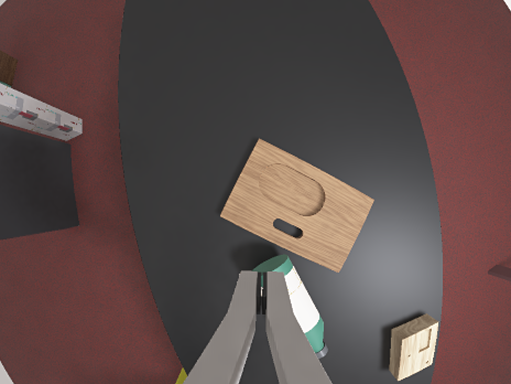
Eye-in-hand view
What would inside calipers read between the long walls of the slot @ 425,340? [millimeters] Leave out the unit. 26
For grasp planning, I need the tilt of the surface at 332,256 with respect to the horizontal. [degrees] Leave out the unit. 0
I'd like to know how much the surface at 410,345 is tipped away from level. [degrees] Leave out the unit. 0
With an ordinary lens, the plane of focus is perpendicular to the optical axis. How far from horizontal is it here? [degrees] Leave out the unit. 1
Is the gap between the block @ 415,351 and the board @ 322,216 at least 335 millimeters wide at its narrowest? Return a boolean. False
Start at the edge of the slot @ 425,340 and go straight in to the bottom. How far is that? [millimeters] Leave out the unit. 6
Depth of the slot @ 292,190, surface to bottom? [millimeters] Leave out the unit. 7
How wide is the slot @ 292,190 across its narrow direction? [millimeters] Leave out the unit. 53
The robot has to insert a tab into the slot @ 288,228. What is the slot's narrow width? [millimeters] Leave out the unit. 15
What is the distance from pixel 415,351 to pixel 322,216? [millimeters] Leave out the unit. 322
